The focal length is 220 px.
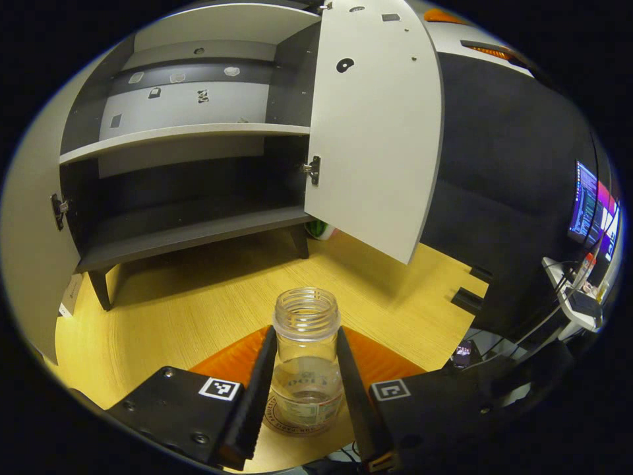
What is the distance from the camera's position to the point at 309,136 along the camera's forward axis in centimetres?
35.2

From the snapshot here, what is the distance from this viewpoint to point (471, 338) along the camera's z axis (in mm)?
800

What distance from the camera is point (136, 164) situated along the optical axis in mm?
333

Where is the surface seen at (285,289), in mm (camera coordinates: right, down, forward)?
(-59, 112, 387)

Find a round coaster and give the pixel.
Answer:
[283,425]

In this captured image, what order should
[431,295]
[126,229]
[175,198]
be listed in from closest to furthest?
[126,229], [431,295], [175,198]

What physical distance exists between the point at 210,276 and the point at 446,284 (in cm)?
53.7

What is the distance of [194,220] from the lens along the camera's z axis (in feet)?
1.105

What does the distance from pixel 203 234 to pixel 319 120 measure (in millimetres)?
292

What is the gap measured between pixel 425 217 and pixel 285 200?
31.2 cm

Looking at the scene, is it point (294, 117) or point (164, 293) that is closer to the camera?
point (164, 293)

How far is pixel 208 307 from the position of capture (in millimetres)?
319

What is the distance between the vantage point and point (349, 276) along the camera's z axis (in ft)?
1.437

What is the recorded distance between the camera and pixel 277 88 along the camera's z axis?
0.428 meters

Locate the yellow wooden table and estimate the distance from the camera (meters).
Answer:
(184, 310), 0.301 meters

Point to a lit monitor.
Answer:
(589, 211)

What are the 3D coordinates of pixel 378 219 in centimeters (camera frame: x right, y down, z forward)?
(8.5, -2.9, 28.1)

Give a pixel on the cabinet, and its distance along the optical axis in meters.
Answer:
(184, 132), 0.213 meters

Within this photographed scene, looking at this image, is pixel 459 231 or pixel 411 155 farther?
pixel 459 231

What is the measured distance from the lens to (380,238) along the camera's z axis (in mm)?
285

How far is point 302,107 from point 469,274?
2.043 ft
